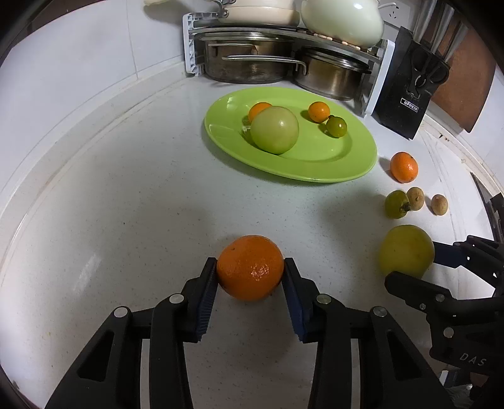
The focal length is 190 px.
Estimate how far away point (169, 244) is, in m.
0.140
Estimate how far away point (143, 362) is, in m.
0.088
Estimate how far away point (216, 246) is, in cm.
14.2
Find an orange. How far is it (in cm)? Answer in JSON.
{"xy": [250, 267], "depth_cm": 9.7}
